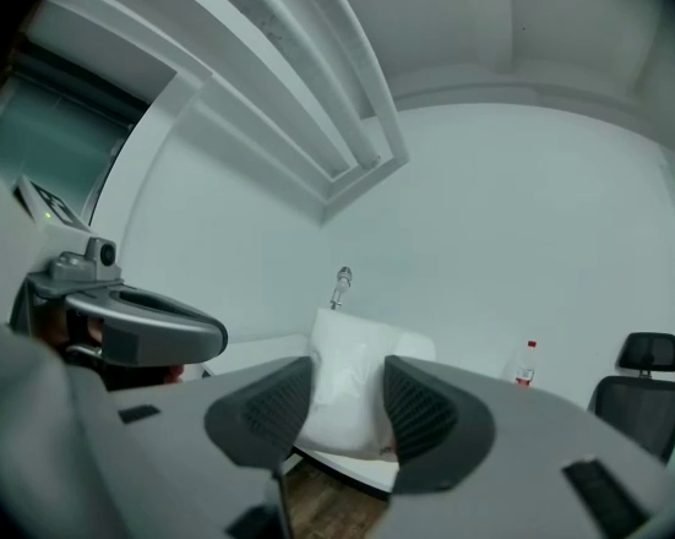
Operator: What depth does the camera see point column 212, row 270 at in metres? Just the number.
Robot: 0.676
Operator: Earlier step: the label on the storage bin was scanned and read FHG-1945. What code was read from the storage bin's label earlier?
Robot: FHG-1945
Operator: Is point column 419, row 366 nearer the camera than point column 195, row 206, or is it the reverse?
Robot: point column 419, row 366
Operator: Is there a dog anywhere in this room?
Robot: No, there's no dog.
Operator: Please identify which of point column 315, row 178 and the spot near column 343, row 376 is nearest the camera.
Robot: spot near column 343, row 376
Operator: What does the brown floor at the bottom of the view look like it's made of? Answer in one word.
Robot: Wood
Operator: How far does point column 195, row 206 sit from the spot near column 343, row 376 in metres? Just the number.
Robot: 0.792
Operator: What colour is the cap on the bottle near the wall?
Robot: The bottle's cap is red.
